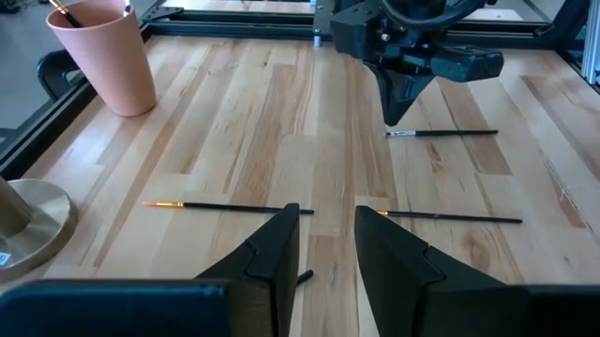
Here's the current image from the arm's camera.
The side-to-side move that centers the gripper on the thin dark-handled paintbrush at (157, 204) is 157 millimetres left.
With the gripper as reference, the thin black paintbrush at (413, 132) sits to the right.
Projected onto the approach axis, the distance from the fingertips to the thin dark-handled paintbrush at (157, 204) comes to 178 millimetres.
In the pointing direction, the distance still to close between the jaws and the thin black paintbrush at (413, 132) is 275 millimetres.
